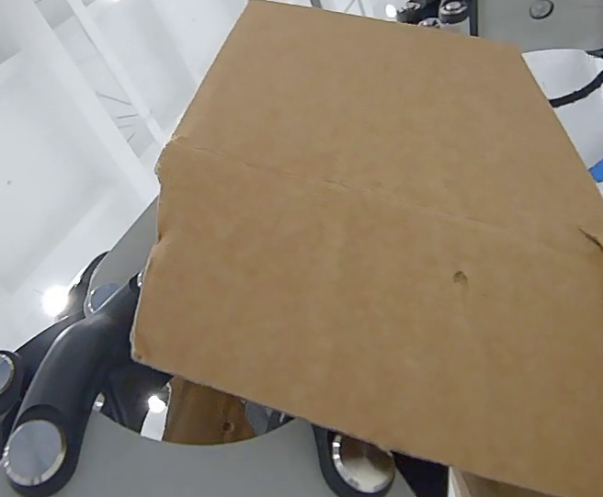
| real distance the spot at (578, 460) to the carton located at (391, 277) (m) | 0.03 |
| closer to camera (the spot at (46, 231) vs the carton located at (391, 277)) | carton located at (391, 277) |
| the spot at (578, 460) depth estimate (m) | 0.07 |
